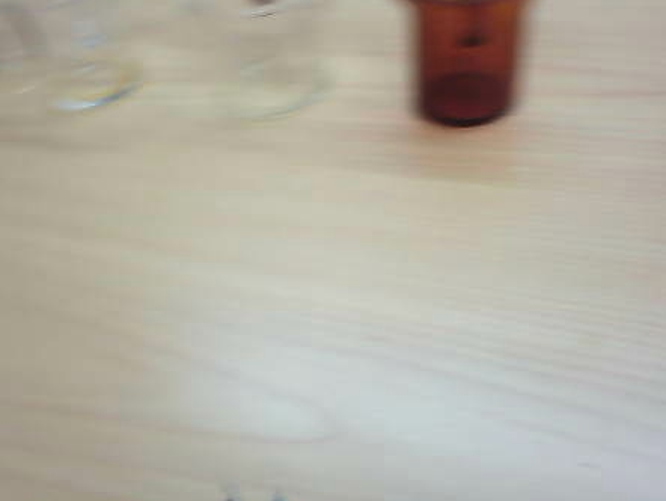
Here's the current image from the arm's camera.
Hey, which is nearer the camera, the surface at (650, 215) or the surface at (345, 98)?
The surface at (650, 215).
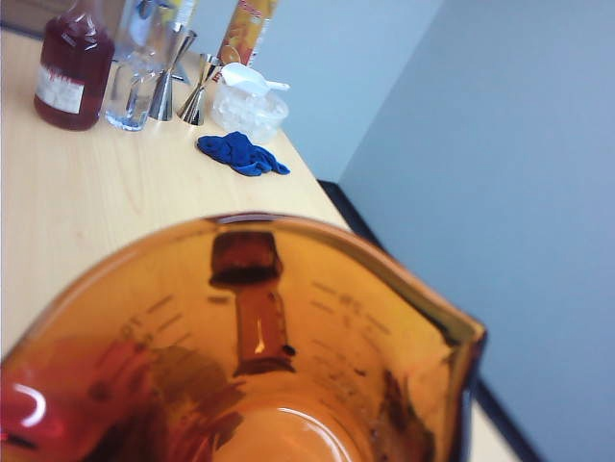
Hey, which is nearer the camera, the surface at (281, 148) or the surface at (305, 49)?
The surface at (281, 148).
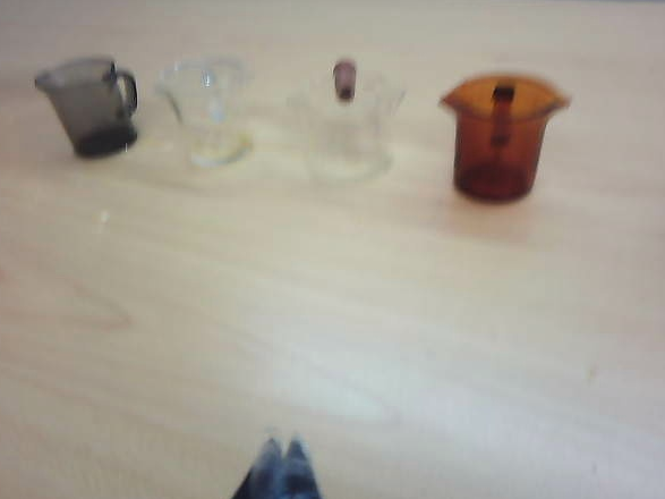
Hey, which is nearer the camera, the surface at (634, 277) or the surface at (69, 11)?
The surface at (634, 277).
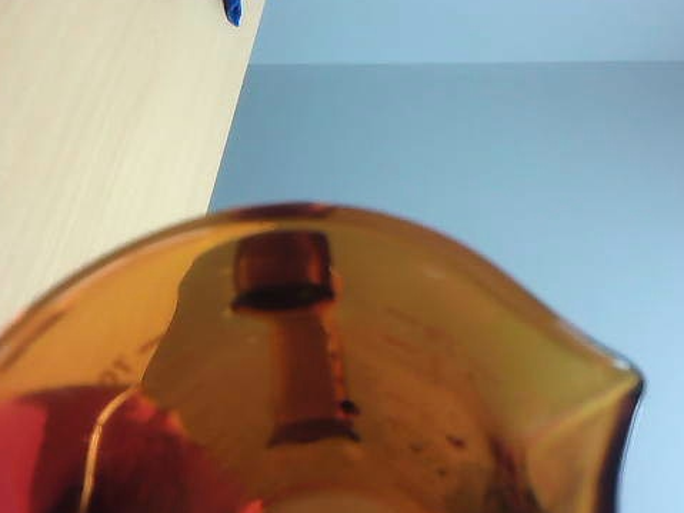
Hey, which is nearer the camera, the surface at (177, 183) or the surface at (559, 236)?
The surface at (177, 183).
